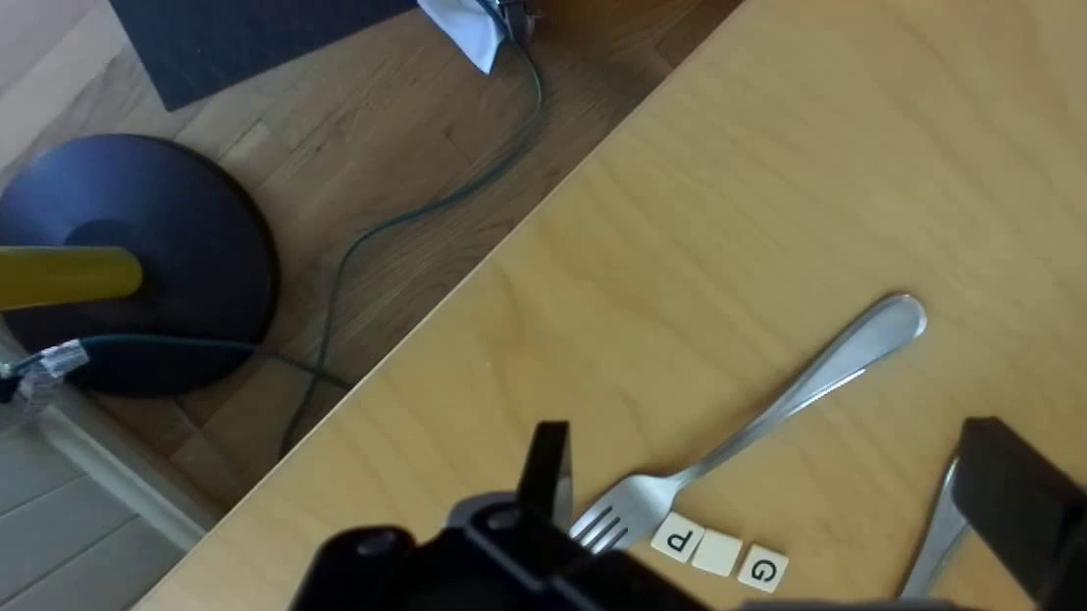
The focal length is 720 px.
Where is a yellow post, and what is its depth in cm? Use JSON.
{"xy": [50, 276], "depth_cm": 75.5}
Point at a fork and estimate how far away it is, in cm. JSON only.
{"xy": [630, 511], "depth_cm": 31.8}
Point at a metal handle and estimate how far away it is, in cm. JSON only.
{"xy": [887, 327], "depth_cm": 31.8}
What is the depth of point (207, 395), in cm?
101.1
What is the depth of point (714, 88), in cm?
29.8
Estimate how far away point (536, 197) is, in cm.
101.5
